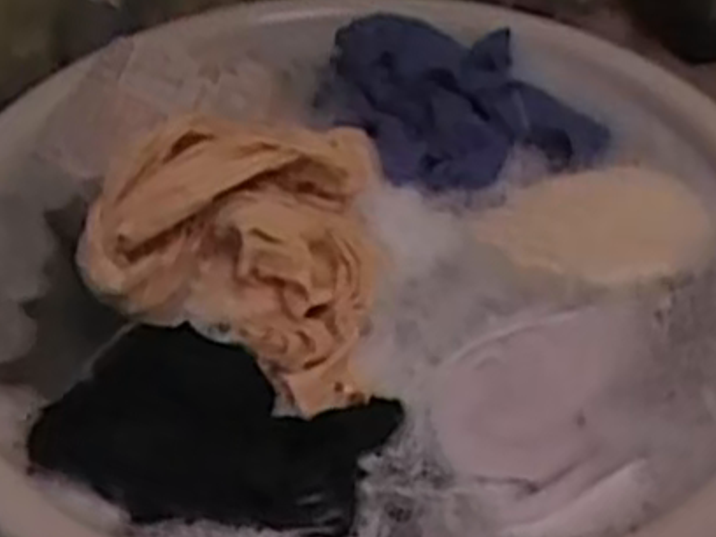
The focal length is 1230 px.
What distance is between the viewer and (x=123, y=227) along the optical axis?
0.676 m

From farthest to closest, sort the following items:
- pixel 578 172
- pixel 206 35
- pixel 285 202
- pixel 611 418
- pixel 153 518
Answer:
pixel 206 35 > pixel 578 172 > pixel 285 202 > pixel 611 418 > pixel 153 518

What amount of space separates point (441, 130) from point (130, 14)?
1.208 feet

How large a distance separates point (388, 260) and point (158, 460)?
0.189m

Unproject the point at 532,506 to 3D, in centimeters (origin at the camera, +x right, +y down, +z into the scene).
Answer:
(8.2, 11.2, 57.6)

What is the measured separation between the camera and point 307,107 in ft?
2.692

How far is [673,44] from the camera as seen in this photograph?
125.3cm

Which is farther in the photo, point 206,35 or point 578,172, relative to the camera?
point 206,35

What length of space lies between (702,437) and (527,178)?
209 millimetres

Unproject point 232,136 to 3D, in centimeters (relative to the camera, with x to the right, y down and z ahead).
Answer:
(-7.0, -7.4, 69.5)

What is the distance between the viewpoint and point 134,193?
67.9 cm

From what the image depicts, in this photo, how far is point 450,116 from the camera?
75.0 centimetres

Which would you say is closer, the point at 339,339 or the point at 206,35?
the point at 339,339

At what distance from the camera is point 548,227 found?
2.361 ft

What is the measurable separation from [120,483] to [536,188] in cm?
32.3

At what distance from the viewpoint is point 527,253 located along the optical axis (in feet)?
2.315

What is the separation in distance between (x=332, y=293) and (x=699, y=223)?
0.220 metres

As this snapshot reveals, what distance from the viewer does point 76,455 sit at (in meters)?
0.571

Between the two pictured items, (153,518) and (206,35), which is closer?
(153,518)

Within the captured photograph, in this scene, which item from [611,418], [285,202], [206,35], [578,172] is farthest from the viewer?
[206,35]

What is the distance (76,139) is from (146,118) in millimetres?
45

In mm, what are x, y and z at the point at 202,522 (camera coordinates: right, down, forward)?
(-71, 115, 554)

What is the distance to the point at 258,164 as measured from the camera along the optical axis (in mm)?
696
